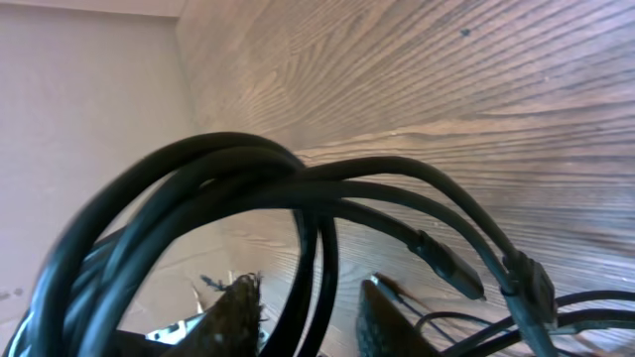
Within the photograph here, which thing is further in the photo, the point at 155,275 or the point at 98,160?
the point at 155,275

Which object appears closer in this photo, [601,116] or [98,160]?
[601,116]

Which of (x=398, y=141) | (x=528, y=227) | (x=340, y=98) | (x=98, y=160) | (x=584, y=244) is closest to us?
(x=584, y=244)

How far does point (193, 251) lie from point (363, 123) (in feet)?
2.246

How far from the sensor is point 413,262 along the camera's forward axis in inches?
13.31

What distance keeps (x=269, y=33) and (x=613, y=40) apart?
1.277 ft

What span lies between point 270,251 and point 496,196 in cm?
48.7

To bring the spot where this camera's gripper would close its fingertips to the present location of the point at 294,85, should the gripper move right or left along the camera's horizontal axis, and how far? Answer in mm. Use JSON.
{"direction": "left", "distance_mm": 28}

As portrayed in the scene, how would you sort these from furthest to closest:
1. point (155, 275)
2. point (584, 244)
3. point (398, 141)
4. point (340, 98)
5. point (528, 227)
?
1. point (155, 275)
2. point (340, 98)
3. point (398, 141)
4. point (528, 227)
5. point (584, 244)

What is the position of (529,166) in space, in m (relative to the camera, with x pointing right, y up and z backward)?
(0.151, 0.007, -0.225)

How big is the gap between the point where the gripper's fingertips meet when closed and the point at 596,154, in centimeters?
20.3

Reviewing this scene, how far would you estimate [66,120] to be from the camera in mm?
724

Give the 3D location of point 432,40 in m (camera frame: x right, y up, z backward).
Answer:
(0.096, 0.112, -0.262)

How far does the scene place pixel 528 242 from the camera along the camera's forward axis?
238mm

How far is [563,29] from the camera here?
0.192 meters

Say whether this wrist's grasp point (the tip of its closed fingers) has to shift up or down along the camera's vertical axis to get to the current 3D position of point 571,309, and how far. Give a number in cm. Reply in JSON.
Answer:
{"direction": "down", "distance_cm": 5.9}

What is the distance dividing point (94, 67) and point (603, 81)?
920 millimetres

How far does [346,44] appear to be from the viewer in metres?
0.342

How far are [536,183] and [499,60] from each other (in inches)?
3.55

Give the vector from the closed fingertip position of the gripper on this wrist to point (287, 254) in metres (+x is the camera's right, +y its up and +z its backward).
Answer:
(-0.051, -0.109, -0.500)

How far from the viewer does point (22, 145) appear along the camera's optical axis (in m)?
0.681

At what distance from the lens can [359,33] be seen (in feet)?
1.063

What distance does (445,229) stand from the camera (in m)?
0.293

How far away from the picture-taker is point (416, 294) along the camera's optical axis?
0.345m

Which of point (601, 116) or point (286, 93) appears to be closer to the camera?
point (601, 116)

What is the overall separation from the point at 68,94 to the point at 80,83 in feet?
0.118

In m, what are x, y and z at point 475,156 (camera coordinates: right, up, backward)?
(0.128, 0.016, -0.256)
